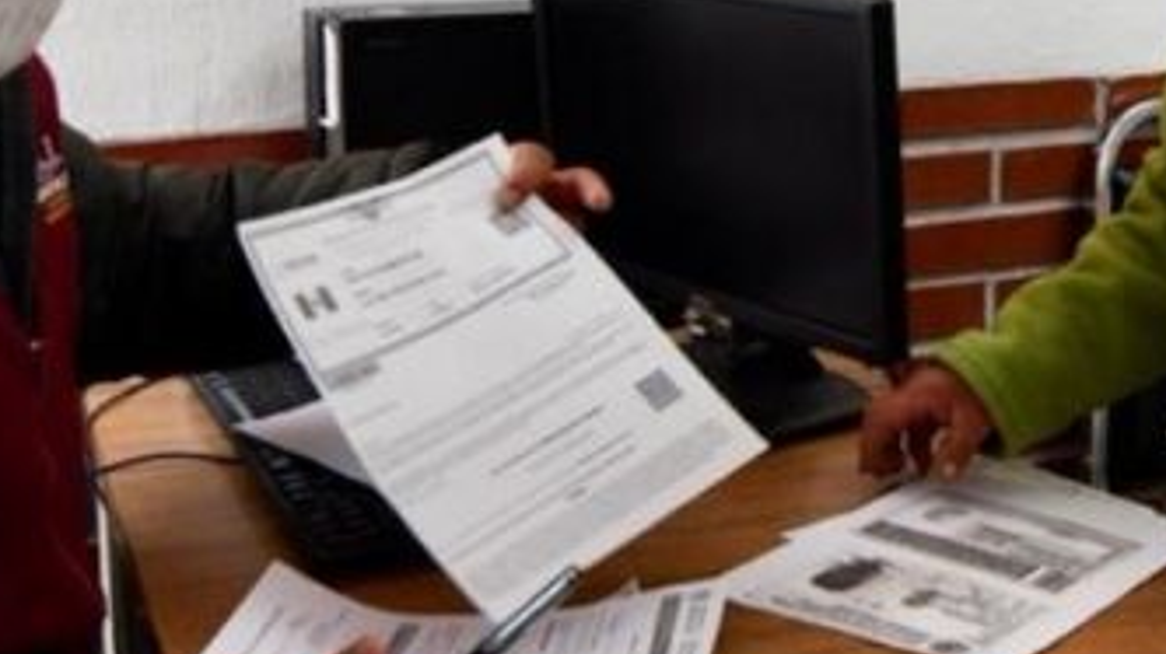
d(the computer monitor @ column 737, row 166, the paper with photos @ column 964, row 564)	0.37 metres.
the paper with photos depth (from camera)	1.43 metres.
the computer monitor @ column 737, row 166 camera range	1.70 metres.
